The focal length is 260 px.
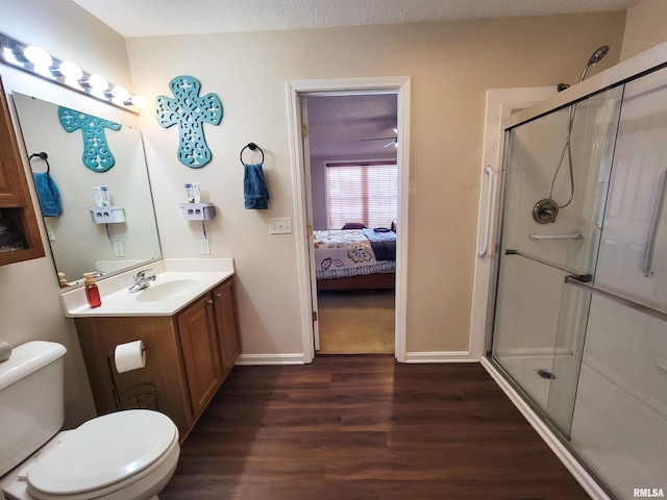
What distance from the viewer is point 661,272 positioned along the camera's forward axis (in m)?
1.47

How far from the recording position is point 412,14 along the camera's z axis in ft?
5.36

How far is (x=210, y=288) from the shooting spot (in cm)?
167

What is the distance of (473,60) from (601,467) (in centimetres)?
236

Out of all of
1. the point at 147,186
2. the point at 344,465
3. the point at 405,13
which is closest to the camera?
the point at 344,465

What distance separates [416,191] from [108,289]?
2.09 meters

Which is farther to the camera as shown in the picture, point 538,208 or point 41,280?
point 538,208

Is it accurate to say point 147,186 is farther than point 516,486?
Yes

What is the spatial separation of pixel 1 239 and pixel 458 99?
8.22 ft

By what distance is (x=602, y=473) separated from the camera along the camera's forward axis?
47.6 inches

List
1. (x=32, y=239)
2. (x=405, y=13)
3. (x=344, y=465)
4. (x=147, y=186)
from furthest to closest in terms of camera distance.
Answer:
(x=147, y=186)
(x=405, y=13)
(x=344, y=465)
(x=32, y=239)

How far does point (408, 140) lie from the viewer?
1829 millimetres

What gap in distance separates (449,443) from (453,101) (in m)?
2.12

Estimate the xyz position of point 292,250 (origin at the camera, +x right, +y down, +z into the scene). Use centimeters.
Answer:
(-32, 0, 202)

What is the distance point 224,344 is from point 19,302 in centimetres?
104

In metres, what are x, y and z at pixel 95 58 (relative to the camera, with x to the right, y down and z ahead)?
(-1.44, -1.16, 1.59)

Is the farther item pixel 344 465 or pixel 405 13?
pixel 405 13

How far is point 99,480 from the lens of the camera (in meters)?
0.86

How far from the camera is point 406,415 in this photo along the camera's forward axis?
1.65 m

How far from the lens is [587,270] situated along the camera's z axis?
4.70 feet

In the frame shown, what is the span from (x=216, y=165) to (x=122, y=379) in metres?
1.44

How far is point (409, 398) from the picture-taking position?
1785 mm

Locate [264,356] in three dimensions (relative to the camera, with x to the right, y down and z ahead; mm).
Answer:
(-580, 893, 2195)
